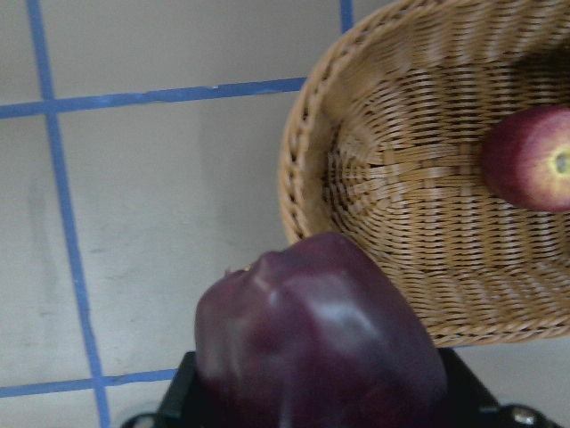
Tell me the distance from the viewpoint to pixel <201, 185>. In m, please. 0.338 m or so.
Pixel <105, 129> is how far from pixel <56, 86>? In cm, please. Just about 4.8 cm.
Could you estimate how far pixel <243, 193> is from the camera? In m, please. Looks like 0.341 m.
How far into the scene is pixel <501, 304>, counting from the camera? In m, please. I'd estimate 0.320 m.
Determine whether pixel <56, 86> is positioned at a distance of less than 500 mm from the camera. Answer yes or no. yes
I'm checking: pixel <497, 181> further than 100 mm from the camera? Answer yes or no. yes
